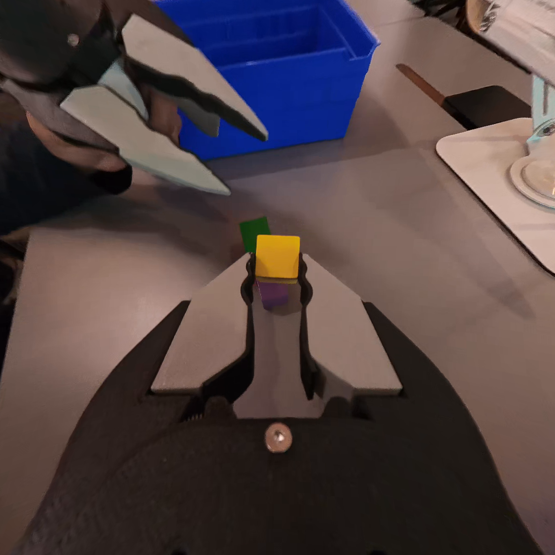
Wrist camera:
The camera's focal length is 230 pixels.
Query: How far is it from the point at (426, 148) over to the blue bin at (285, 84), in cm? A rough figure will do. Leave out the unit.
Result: 20
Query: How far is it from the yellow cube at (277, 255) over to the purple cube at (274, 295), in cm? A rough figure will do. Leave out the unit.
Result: 7
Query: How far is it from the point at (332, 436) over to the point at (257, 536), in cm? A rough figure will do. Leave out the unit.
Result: 2
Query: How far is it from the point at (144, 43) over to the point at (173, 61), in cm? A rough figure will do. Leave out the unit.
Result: 2
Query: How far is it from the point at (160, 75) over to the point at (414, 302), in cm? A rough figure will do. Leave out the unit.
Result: 26
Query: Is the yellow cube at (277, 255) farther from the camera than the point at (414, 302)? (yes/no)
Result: No.
